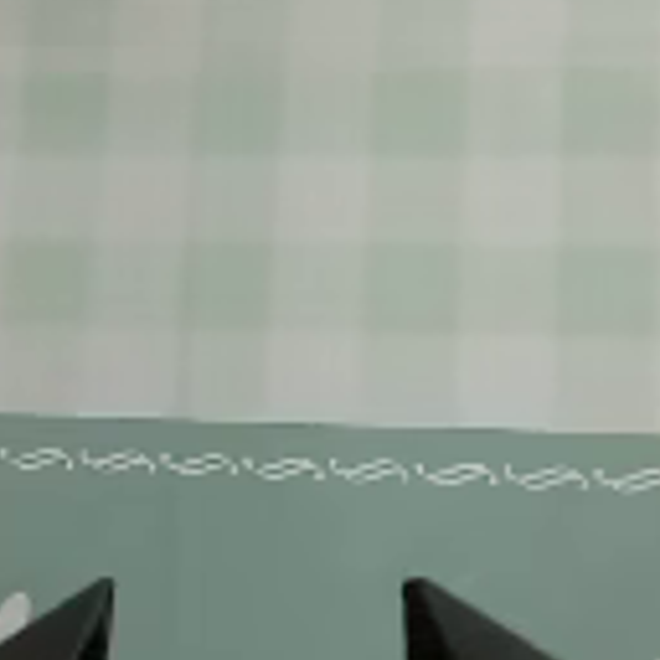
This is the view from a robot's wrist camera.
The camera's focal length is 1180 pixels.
Query: If you stretched a string from the spot at (394, 626) straight to the spot at (409, 177), how long would it be? Tell me briefly.
Result: ~191mm
Query: How far back from the lens is the spot at (265, 440)? Tell me briefly.
Result: Approximately 497mm.
Query: At what distance from the camera does the spot at (409, 177) appear? Tell me briefly.
Result: Roughly 520mm.
Query: Estimate the distance between the camera and the spot at (394, 626). Answer in a sentence.
Result: The depth is 472mm.
Query: Let me know the depth of the spot at (574, 301). Answer in a sentence.
Result: I'd estimate 502mm.
Query: Could you estimate how far the spot at (440, 131) is from the camera? Answer in a sentence.
Result: The spot at (440, 131) sits about 524mm away.
Query: What's the distance from my viewpoint to the spot at (183, 43)? Tell me briefly.
Result: Roughly 545mm.
Query: How far from the camera would you say the spot at (471, 327) is? Tell me briefly.
Result: Somewhere near 503mm.
